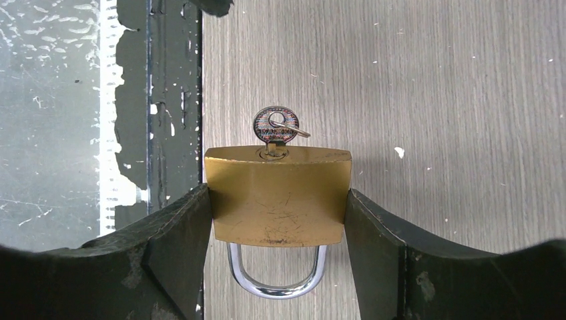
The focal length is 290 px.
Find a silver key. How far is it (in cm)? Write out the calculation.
Location: (273, 128)
Edge pixels: (255, 133), (297, 118)
Span in pixels = sqrt((297 - 255)^2 + (133 - 118)^2) = 45 px
Actual span: about 1.9 cm
Depth = focal length * actual span / span in pixels = 290 * 1.9 / 45 = 12.2 cm
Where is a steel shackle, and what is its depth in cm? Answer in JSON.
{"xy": [277, 293], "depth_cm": 17.2}
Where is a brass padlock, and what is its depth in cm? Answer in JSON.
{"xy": [277, 195], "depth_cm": 13.2}
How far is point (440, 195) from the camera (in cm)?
24.1
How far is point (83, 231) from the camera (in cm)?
33.2
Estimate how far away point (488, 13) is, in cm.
23.5
